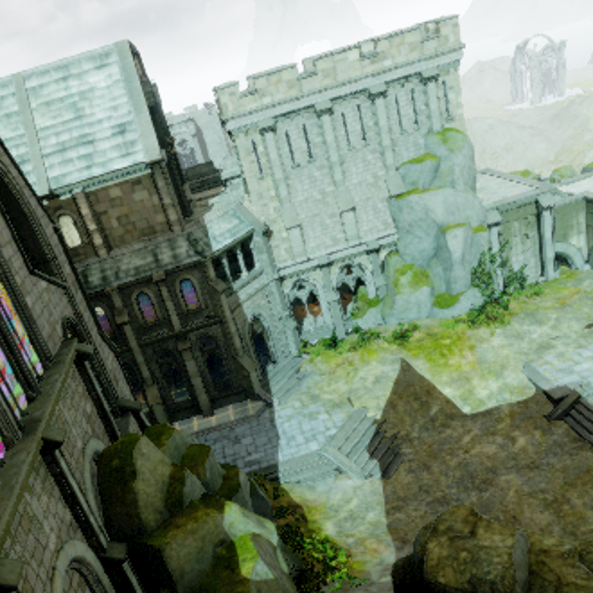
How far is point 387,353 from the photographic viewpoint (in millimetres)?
34410

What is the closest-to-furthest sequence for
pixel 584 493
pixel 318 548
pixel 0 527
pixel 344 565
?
pixel 0 527 < pixel 344 565 < pixel 318 548 < pixel 584 493

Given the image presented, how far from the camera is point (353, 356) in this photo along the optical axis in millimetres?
35543

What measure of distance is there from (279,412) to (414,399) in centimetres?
754

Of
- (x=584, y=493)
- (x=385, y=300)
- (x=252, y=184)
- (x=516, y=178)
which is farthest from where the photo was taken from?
(x=516, y=178)

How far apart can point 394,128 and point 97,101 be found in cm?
1679

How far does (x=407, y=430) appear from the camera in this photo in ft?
96.8

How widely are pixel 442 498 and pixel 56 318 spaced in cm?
1803

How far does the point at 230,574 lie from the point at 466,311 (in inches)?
945

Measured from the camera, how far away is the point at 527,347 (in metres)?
32.6

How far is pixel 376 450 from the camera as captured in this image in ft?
93.6

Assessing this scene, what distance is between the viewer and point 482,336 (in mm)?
33235

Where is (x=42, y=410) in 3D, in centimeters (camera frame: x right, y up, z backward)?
(-719, -322, -1556)

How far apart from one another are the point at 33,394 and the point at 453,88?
29044mm

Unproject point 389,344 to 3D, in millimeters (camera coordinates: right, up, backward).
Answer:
(5484, -2949, -35086)

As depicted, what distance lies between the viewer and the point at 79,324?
23.1 m

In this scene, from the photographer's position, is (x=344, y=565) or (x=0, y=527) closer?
(x=0, y=527)

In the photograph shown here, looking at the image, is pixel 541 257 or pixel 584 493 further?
pixel 541 257

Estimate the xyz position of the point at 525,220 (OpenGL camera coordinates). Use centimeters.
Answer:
(1433, 471, -3784)

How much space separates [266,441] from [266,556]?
41.0 feet

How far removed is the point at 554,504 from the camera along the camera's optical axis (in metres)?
23.8

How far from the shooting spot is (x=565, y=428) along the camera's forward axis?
2732 centimetres
